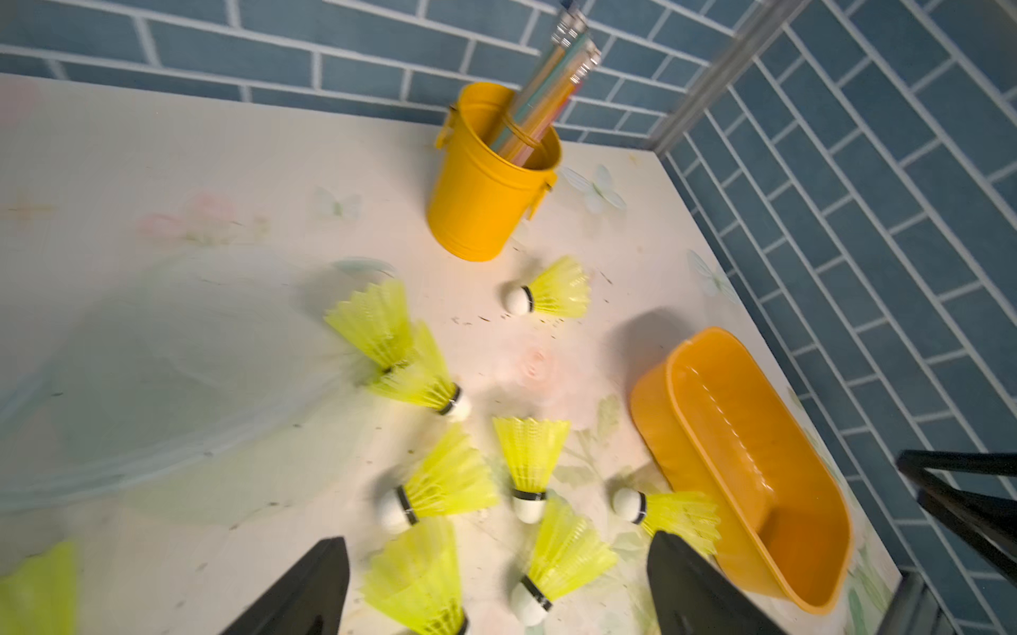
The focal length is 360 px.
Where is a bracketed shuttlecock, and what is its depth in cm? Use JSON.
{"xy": [411, 580], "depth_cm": 21.6}
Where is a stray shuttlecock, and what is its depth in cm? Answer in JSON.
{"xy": [450, 486], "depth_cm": 24.3}
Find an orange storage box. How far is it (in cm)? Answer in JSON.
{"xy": [729, 444], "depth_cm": 43.6}
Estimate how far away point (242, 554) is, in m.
0.214
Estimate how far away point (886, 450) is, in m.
0.499
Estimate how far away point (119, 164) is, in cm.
26.8
